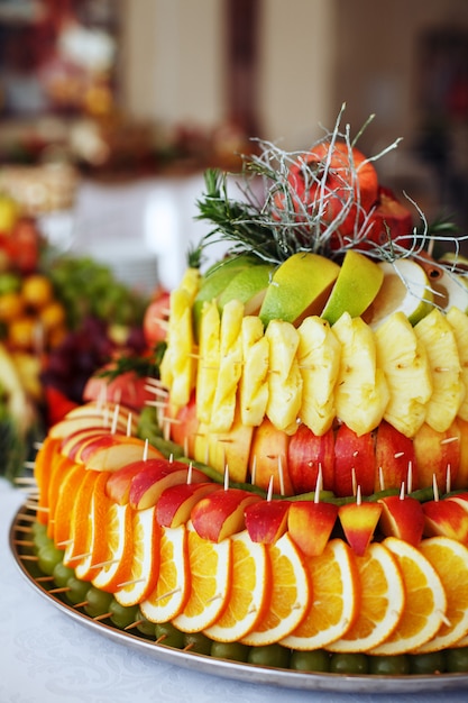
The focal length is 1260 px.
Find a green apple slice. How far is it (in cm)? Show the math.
Location: (299, 288)
Edges: (263, 322), (330, 259)
Apparent size = √((330 - 263)² + (322 - 259)²) = 92 px
Real size ≈ 6.5 cm
Distance = focal length · real size / apparent size = 1260 · 6.5 / 92 = 89.0 cm
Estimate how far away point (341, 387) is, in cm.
86.8
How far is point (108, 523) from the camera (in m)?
0.87
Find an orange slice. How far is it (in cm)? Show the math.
Location: (283, 594)
Edges: (272, 642), (288, 533)
Apparent size = √((288 - 272)² + (642 - 533)²) = 110 px
Real size ≈ 7.0 cm
Distance = focal length · real size / apparent size = 1260 · 7.0 / 110 = 80.2 cm
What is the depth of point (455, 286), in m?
0.93
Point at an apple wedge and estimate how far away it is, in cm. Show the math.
Location: (116, 452)
Edges: (81, 455), (157, 449)
Apparent size = √((157 - 81)² + (455 - 449)²) = 76 px
Real size ≈ 5.6 cm
Distance = focal length · real size / apparent size = 1260 · 5.6 / 76 = 92.8 cm
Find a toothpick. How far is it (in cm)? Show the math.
Location: (281, 475)
Edges: (280, 456), (282, 494)
Apparent size = √((282 - 280)² + (494 - 456)²) = 38 px
Real size ≈ 2.7 cm
Distance = focal length · real size / apparent size = 1260 · 2.7 / 38 = 89.5 cm
